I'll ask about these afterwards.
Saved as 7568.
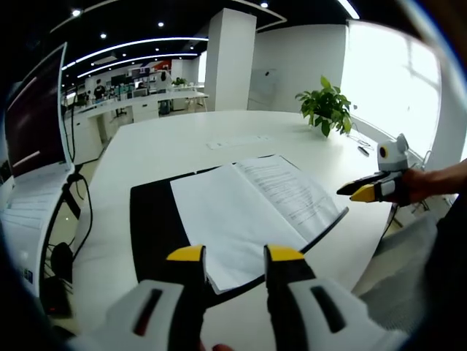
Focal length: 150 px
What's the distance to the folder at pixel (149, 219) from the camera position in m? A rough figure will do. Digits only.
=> 0.27
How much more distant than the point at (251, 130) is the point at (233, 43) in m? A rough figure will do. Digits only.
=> 1.28
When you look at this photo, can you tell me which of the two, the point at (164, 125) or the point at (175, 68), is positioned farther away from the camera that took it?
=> point at (175, 68)
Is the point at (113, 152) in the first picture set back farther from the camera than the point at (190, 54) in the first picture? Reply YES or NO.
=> NO
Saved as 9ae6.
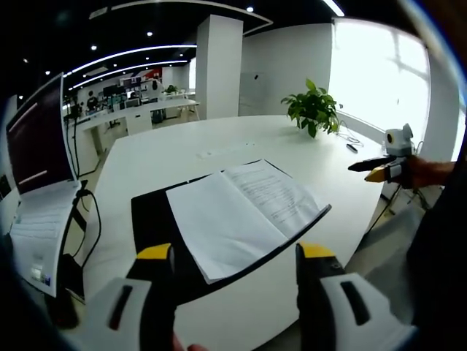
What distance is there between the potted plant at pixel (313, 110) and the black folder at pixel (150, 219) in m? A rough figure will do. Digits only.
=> 0.97
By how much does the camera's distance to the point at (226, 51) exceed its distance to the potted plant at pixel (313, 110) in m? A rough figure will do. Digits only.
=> 1.41
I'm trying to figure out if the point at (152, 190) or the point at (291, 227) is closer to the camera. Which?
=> point at (291, 227)
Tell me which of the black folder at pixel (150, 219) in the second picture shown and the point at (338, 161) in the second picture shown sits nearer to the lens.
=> black folder at pixel (150, 219) in the second picture shown
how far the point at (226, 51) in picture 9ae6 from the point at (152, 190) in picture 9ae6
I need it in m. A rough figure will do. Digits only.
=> 2.97
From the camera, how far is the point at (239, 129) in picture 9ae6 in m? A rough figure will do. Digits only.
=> 0.94
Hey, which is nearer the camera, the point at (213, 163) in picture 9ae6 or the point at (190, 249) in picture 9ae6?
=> point at (190, 249) in picture 9ae6
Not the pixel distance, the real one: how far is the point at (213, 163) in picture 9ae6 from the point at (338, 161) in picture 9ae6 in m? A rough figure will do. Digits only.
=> 0.61
